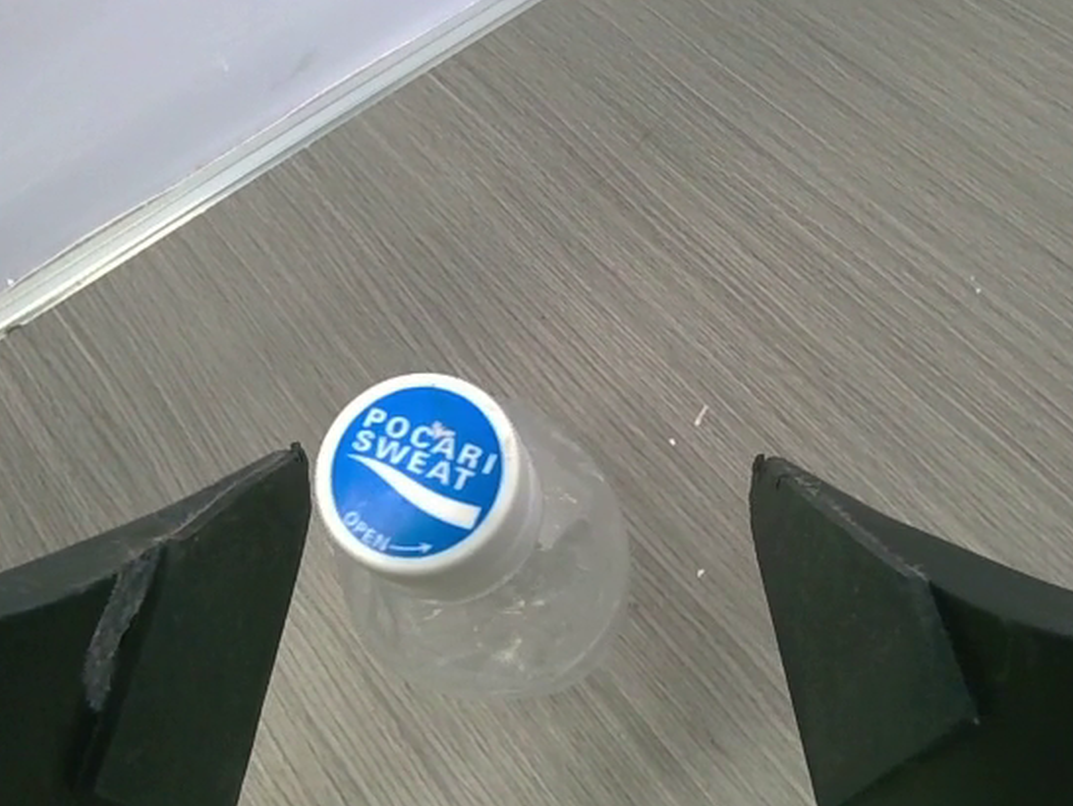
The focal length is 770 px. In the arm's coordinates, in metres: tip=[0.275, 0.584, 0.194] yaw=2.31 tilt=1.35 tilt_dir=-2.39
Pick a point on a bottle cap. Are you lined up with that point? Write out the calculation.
Bottle cap: pixel (423, 472)
Spot straight below the gripper: (554, 628)
Gap right in the image ≈ -0.011 m
Gap up in the image ≈ -0.016 m, after correcting for the viewing angle (in raw pixels, the point is above the landing spot)
Image right, in the arm's axes = (cos(yaw), sin(yaw)) = (cos(2.31), sin(2.31)) = (-0.674, 0.739)
Image up, in the arm's axes = (-sin(yaw), cos(yaw)) = (-0.739, -0.674)
Move = gap right · image right + gap up · image up = -0.011 · (-0.674, 0.739) + (-0.016) · (-0.739, -0.674) = (0.019, 0.003) m
Goal = tip + move = (0.275, 0.584) + (0.019, 0.003) = (0.294, 0.587) m
Distance to move = √(0.019² + 0.003²) = 0.019 m
Lined up (within 0.02 m)? 0.019 < 0.02, so yes
